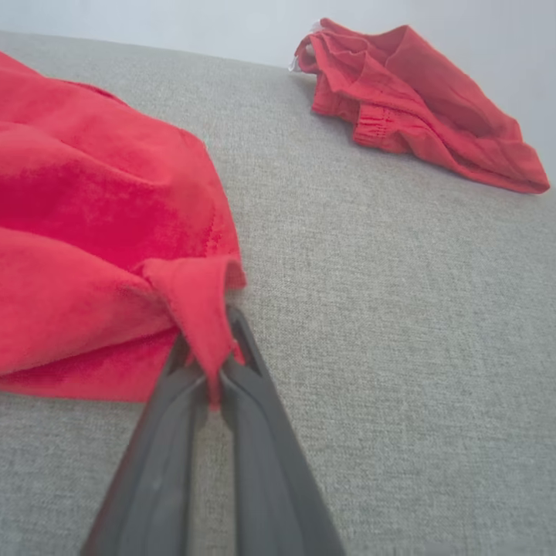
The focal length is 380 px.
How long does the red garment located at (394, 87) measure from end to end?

192 millimeters

